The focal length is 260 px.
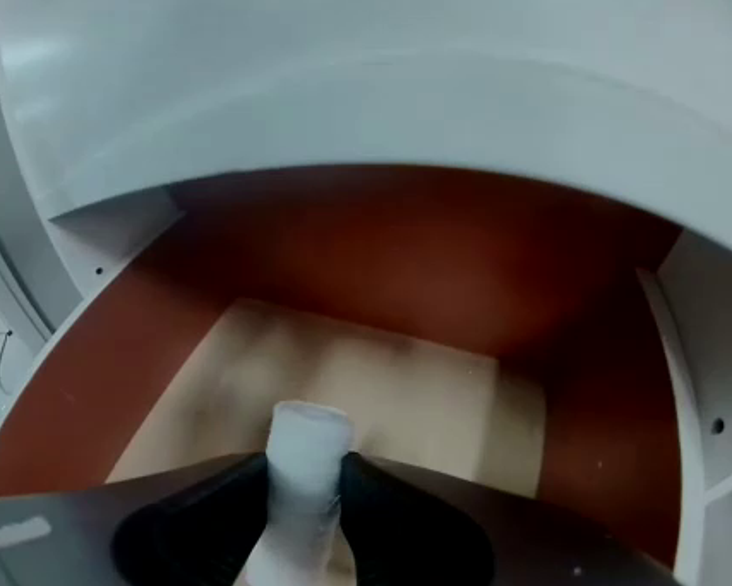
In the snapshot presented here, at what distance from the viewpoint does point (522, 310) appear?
148mm

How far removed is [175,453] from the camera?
0.13 metres

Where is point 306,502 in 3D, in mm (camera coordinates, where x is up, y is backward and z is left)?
(-82, -79, 20)

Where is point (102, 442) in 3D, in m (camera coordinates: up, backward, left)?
(-0.103, -0.102, 0.183)

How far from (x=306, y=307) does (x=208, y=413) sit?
11.5cm

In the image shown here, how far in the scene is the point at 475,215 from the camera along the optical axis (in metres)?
0.12

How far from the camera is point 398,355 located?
0.18 meters

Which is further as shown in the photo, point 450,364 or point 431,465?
point 450,364

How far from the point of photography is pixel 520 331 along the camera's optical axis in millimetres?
158

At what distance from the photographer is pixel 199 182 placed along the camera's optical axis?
0.15 meters

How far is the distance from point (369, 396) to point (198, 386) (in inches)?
5.25

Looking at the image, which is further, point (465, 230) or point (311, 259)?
point (311, 259)

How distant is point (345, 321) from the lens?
20.6 centimetres

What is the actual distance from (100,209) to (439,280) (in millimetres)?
215

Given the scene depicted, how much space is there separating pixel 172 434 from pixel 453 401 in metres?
0.20

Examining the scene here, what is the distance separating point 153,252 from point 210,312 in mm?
77

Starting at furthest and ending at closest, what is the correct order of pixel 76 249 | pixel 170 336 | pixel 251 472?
pixel 170 336
pixel 76 249
pixel 251 472

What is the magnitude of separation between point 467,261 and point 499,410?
0.315 ft

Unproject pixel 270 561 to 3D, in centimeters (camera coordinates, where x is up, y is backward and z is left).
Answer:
(-12.1, -7.4, 3.7)

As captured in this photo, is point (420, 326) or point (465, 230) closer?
point (465, 230)

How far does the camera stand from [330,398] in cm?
16.1

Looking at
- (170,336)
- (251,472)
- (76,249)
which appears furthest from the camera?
(170,336)

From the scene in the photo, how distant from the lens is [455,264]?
144 mm
